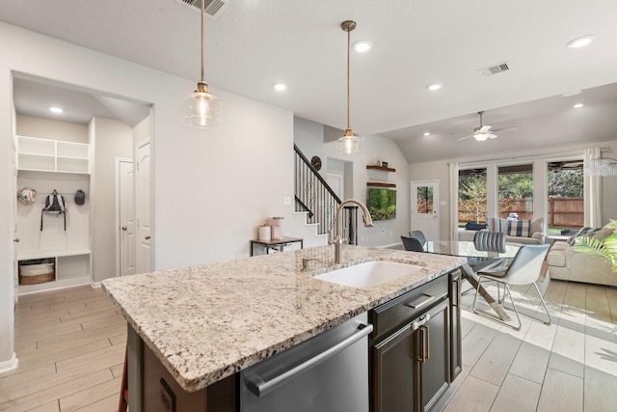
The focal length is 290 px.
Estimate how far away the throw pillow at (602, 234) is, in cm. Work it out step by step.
Opposite edges: (595, 239), (611, 228)
Real size ≈ 29.7 cm
Size in the image = √((611 − 595)² + (239 − 228)²) = 19 px
Distance from the camera = focal length × real size ÷ size in the image = 290 × 29.7 ÷ 19 = 453.3 cm
